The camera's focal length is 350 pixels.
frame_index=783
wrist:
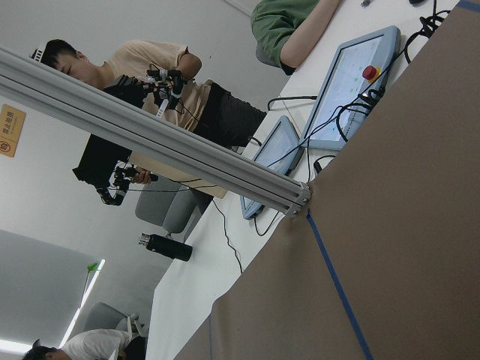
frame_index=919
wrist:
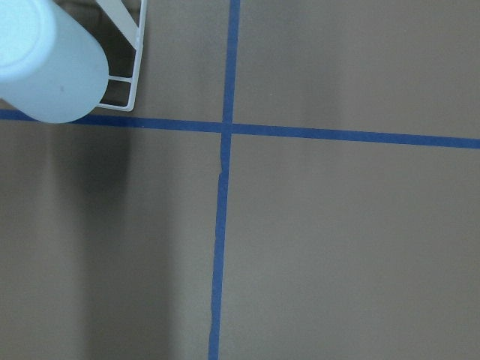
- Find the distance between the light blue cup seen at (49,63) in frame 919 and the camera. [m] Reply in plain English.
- About 0.19 m from the camera.
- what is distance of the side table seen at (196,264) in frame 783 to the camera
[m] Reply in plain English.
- It's 1.39 m away.
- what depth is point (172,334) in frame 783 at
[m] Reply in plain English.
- The camera is 1.33 m from point (172,334) in frame 783.
